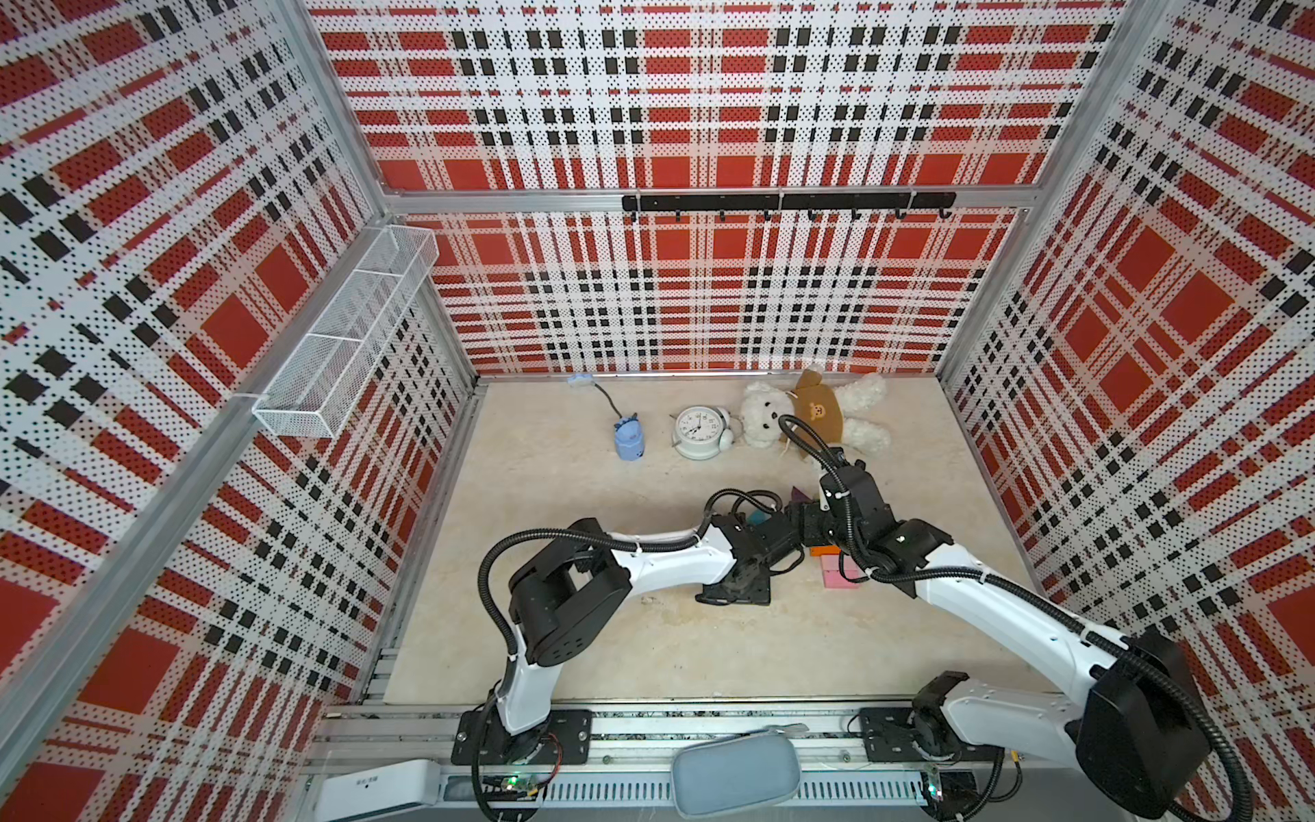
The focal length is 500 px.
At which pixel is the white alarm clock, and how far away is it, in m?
(701, 432), 1.072 m
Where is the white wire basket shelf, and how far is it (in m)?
(314, 394), 0.693 m
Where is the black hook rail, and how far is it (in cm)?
(900, 201), 90.5 cm
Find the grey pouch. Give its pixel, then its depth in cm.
(718, 775), 69.2 cm
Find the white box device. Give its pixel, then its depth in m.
(385, 787), 0.656 m
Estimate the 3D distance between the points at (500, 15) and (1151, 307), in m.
1.02
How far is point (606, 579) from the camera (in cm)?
48.4
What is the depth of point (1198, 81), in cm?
65.3
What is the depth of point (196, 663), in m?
0.58
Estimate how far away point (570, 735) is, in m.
0.74
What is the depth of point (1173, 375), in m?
0.69
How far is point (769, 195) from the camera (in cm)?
89.6
